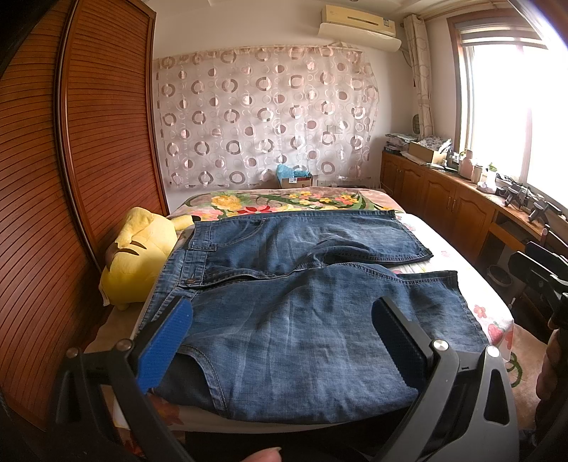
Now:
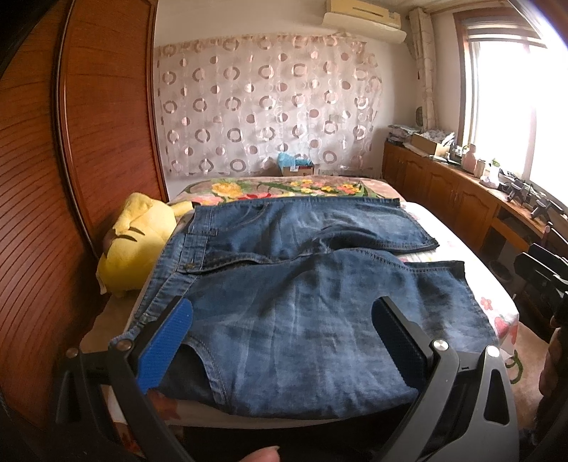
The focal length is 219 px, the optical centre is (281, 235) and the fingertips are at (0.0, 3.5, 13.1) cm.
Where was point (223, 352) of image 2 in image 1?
[222, 362]
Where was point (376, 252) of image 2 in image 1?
[369, 266]
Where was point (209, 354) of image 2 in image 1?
[209, 364]
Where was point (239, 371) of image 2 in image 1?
[237, 379]
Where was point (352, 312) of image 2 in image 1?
[344, 324]
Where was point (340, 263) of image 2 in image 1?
[333, 278]
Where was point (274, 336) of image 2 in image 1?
[270, 347]
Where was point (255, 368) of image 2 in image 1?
[252, 376]
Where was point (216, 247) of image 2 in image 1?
[215, 263]
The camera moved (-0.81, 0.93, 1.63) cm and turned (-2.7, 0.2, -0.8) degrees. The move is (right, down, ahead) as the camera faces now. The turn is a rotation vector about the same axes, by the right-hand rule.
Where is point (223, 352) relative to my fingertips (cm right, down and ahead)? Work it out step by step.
Match in image 1: (222, 362)
Lens distortion: too large to triangulate
Estimated depth ≈ 18.5 cm
Right of the camera ≈ -5.7 cm
Down from the camera ≈ 11.3 cm
Offset = (right, down, depth) - fingertips = (-5.7, 11.3, 18.5) - (0.0, 3.5, 13.1) = (-5.7, 7.8, 5.4) cm
Between the fingers? no
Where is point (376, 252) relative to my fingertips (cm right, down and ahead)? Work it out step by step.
Match in image 1: (369, 266)
Lens distortion: small
Without the rotation = (369, 266) rotated by (2.7, -0.2, 0.8) degrees = (367, 257)
Shift in x = 367 - 376 = -9 px, too small to triangulate
Estimated depth ≈ 32.1 cm
Right of the camera ≈ 15.0 cm
Down from the camera ≈ 2.7 cm
Offset = (right, down, depth) - fingertips = (15.0, 2.7, 32.1) - (0.0, 3.5, 13.1) = (15.0, -0.8, 19.0) cm
Between the fingers? no
